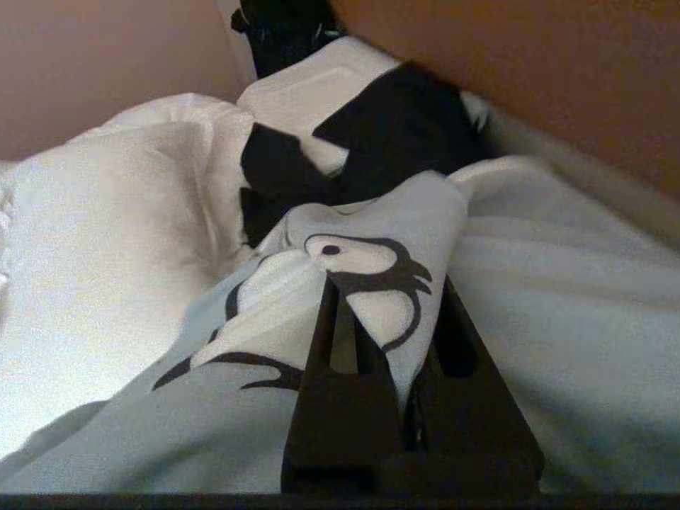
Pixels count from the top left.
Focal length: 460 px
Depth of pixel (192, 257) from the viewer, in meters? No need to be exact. Approx. 0.75 meters.
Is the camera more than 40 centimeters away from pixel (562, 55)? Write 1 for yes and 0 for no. 1
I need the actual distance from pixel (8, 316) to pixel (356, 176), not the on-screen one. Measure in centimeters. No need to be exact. Approx. 56 centimeters.
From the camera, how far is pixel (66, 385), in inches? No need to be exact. Approx. 24 inches.
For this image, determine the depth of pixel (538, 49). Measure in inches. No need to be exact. Approx. 20 inches.
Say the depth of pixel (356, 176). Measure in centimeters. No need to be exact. Approx. 74 centimeters.
